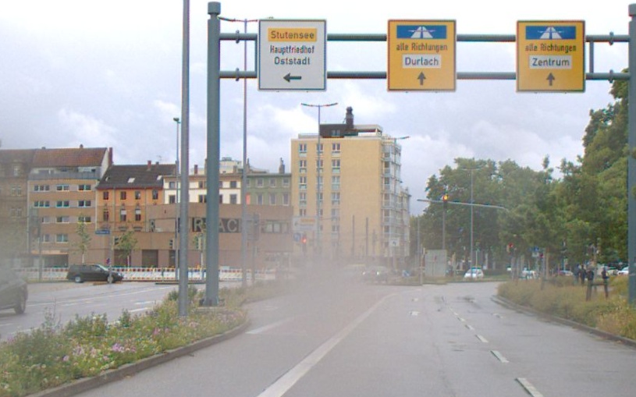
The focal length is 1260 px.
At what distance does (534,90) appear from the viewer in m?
32.0

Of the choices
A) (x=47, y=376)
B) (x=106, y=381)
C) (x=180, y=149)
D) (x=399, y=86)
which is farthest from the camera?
(x=399, y=86)

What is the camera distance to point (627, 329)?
28.2m

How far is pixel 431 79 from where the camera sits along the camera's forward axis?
3199 cm

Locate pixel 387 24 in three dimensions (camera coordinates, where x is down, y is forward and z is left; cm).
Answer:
(-419, 3210, -175)

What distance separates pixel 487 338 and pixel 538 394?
1155cm

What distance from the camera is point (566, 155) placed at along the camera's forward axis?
3871 cm

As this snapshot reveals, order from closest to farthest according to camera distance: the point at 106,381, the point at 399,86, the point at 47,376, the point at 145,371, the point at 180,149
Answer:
the point at 47,376 → the point at 106,381 → the point at 145,371 → the point at 180,149 → the point at 399,86

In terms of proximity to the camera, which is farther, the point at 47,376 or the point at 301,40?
the point at 301,40

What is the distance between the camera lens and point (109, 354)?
15649 millimetres

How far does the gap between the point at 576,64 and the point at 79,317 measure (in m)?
16.1

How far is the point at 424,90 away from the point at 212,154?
5.57 meters

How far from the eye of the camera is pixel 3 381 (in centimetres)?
1177

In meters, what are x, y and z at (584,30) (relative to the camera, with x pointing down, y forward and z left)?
(-4.33, 34.40, -7.21)

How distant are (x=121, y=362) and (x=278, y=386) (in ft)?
7.27

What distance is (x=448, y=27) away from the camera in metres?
32.1

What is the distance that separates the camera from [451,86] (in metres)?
32.0

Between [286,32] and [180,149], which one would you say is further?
[286,32]

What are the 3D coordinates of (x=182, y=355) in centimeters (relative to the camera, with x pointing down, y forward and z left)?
(231, 1938, 209)

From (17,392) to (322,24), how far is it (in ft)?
70.3

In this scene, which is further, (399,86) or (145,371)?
(399,86)

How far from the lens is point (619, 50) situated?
105ft

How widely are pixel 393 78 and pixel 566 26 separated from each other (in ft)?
15.0
